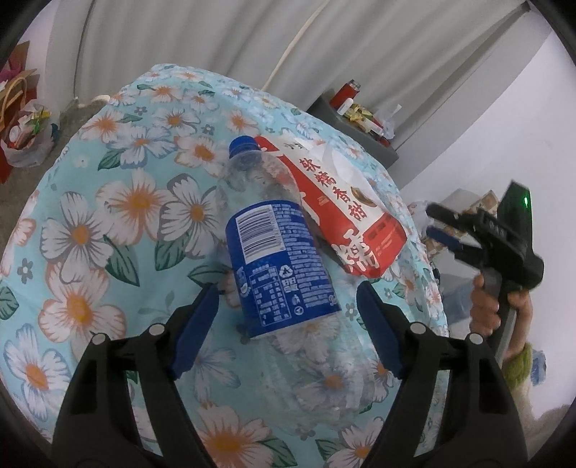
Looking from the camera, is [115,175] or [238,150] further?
[238,150]

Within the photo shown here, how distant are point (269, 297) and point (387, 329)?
63mm

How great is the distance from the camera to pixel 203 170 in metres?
0.203

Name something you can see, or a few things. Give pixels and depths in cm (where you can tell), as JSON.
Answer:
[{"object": "grey box", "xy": [376, 148], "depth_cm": 112.1}, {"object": "floral tablecloth", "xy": [108, 216], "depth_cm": 12.6}, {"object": "clear plastic bottle", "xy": [277, 252]}]

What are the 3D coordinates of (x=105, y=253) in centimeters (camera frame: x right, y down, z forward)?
(-12.6, 1.7, 11.3)

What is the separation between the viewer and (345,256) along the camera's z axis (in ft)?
0.690

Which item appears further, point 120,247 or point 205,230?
point 205,230

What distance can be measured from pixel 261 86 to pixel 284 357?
113.7cm

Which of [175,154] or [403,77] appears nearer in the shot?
[175,154]

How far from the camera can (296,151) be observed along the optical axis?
25.6cm

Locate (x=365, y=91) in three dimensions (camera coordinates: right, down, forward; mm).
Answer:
(482, -861, 1135)

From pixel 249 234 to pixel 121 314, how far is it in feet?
0.330

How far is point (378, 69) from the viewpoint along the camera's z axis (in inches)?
39.51

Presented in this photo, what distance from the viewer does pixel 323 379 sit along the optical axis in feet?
0.492

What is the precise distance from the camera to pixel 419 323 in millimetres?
73

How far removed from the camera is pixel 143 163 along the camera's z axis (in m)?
0.166

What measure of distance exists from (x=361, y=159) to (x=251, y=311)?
0.428m

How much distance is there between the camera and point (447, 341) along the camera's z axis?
6.2 centimetres
